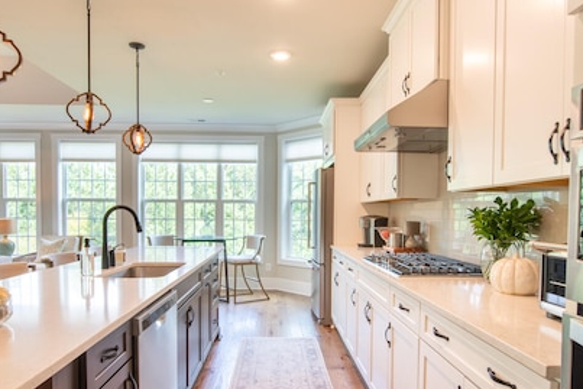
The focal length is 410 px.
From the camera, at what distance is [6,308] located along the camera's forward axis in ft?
3.96

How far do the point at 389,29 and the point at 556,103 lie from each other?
1939 mm

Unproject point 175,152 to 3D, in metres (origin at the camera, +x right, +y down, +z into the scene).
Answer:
(-1.90, -0.66, 6.70)

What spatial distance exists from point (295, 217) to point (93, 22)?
401cm

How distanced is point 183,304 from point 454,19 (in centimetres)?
215

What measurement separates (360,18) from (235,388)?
111 inches

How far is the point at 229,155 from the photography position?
6738 millimetres

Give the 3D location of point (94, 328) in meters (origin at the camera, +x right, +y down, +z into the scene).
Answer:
(-0.61, 0.42, 1.20)

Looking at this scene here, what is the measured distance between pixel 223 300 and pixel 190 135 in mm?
2734

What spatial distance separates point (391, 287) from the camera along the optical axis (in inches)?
84.6

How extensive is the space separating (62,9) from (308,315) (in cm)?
382

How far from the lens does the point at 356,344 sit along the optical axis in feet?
9.70

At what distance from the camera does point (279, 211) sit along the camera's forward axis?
6596 mm

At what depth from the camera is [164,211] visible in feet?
21.9

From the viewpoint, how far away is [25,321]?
129 cm

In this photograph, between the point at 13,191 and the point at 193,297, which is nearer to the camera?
the point at 193,297

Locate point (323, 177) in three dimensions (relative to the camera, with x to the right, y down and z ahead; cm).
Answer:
(33, -17, 443)

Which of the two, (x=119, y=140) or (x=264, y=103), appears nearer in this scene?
(x=264, y=103)

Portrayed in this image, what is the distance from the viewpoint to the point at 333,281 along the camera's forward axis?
4261 millimetres

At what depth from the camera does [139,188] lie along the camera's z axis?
6587mm

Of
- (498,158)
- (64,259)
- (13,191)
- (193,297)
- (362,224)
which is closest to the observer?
(498,158)

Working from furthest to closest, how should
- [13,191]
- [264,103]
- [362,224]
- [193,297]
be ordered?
[13,191] > [264,103] > [362,224] > [193,297]

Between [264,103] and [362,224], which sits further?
[264,103]
